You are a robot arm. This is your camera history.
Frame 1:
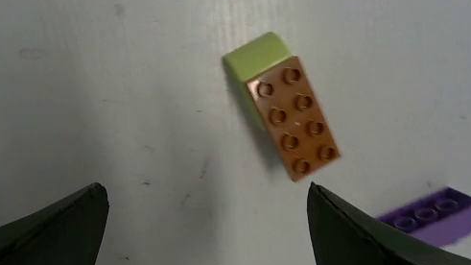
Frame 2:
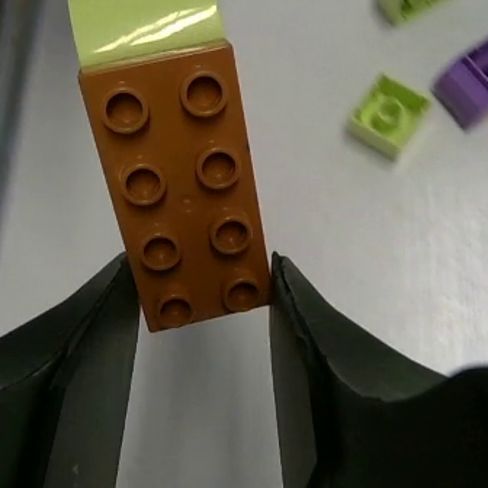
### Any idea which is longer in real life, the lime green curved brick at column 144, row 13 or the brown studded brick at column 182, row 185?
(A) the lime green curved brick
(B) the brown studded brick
(B)

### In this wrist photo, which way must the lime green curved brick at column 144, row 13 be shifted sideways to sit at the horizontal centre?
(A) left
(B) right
(B)

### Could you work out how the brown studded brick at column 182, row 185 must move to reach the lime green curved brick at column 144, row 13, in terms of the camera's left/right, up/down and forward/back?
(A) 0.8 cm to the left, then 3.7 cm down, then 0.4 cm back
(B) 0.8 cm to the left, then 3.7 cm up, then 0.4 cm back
(B)

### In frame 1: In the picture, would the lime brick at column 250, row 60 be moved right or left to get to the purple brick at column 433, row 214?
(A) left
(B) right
(B)

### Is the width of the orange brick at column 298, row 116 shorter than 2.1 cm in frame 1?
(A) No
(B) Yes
(A)

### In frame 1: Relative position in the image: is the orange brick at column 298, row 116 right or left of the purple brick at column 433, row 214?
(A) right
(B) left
(B)

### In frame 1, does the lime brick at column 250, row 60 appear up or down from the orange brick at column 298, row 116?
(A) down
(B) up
(B)

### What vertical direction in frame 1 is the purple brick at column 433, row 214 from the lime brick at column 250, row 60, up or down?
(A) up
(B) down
(B)

